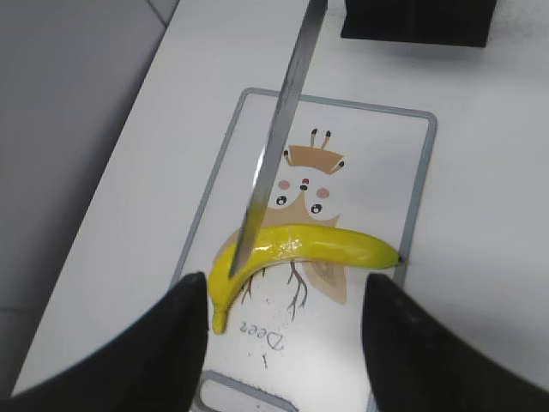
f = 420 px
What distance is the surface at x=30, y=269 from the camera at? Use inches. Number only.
19.7

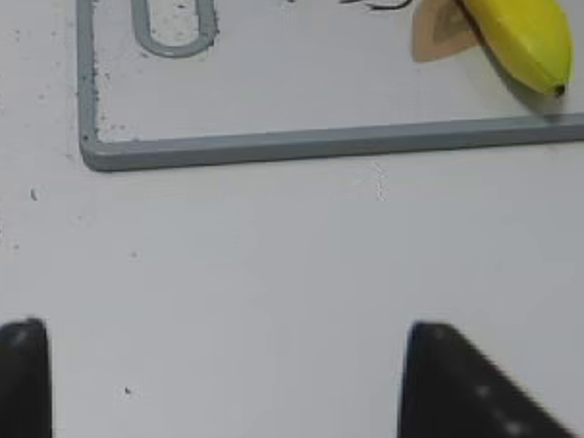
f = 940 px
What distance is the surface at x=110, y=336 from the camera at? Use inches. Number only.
14.4

